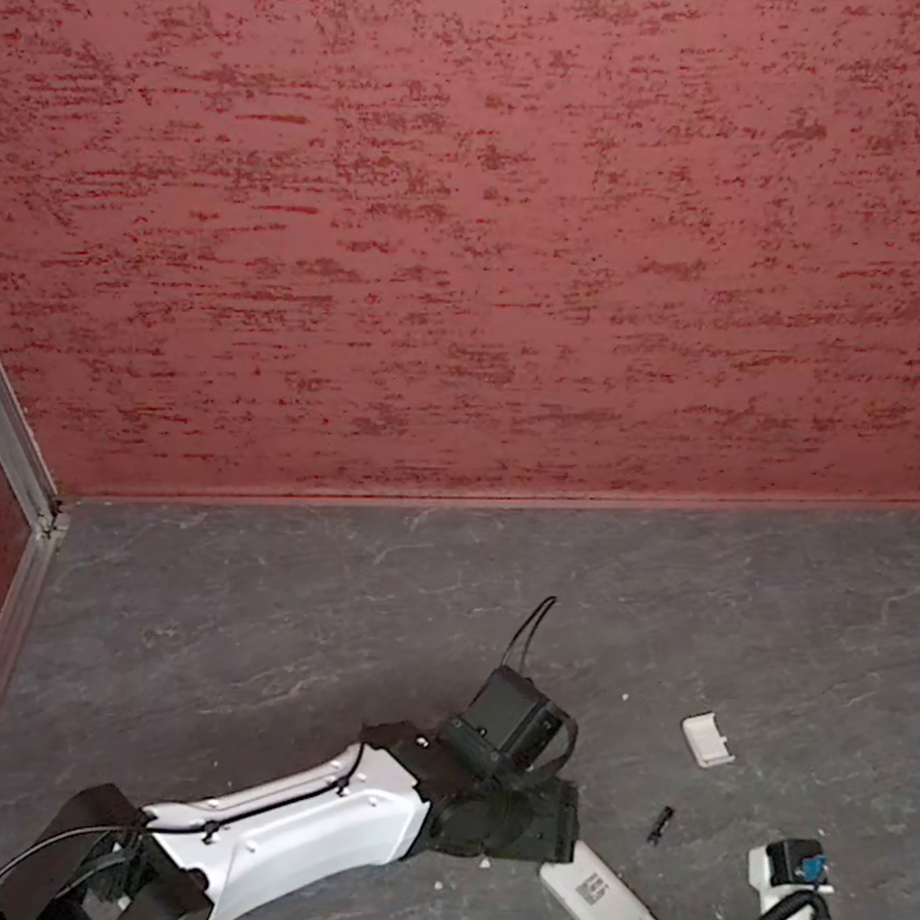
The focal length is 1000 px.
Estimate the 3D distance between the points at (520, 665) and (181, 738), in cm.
36.4
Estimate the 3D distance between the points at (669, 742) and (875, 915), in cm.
24.7
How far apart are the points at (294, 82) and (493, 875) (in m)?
0.73
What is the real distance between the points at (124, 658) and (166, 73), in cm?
57.8
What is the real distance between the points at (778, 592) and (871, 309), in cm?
32.3
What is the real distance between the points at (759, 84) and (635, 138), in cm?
11.3
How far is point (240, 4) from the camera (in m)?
0.82
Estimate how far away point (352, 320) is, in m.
1.07
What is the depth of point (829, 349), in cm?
109.7
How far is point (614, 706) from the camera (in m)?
1.05
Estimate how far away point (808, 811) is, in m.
0.98
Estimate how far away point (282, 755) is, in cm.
101.9
